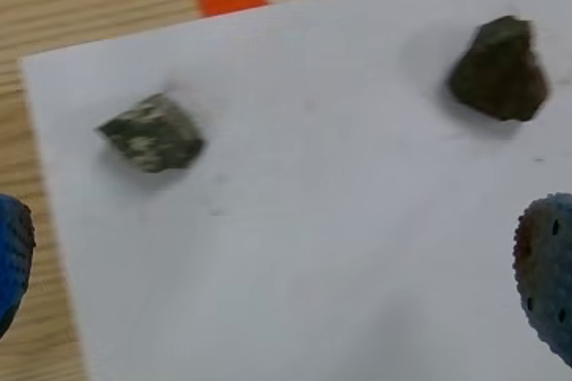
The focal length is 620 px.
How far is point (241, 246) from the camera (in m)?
0.183
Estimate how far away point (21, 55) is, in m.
0.182
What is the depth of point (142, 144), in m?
0.160
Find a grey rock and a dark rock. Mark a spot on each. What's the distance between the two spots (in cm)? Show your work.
Grey rock: pixel (150, 131), depth ≈ 15.9 cm
Dark rock: pixel (497, 71), depth ≈ 16.1 cm
Difference across the image ≈ 9.2 cm
Depth difference = 16.1 − 15.9 = 0.2 cm
Distance = √(difference across the image² + depth difference²) = √(9.2² + 0.2²) = 9.2 cm
